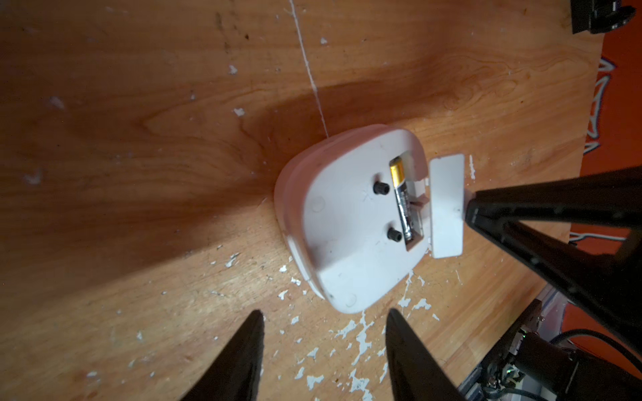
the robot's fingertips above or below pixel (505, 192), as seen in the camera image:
Below.
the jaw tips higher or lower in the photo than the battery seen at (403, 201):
Lower.
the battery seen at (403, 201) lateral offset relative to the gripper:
4.6 cm to the right.
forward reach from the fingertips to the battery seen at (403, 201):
5.4 cm.
